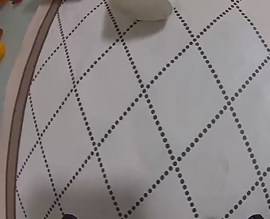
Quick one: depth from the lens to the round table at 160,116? 16 centimetres
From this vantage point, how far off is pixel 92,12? 21 centimetres
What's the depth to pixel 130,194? 15 centimetres
